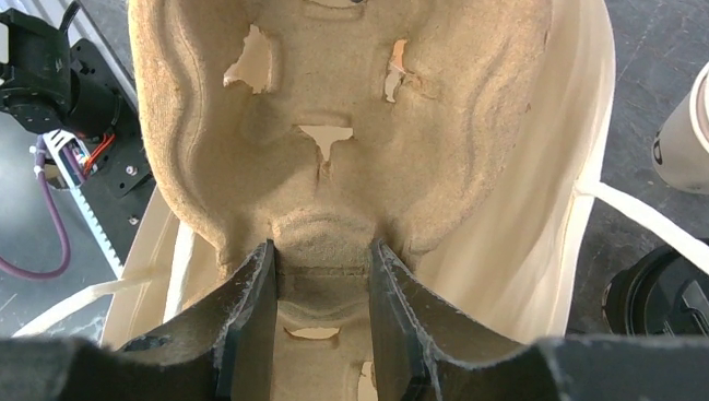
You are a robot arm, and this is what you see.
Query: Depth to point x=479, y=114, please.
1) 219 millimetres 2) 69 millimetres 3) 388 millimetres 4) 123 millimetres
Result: 4
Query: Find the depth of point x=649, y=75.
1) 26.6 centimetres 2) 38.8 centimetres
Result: 2
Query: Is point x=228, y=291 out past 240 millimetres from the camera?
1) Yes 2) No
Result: 2
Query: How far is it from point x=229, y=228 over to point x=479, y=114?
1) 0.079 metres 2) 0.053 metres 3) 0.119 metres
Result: 1
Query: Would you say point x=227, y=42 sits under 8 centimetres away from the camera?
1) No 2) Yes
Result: 1
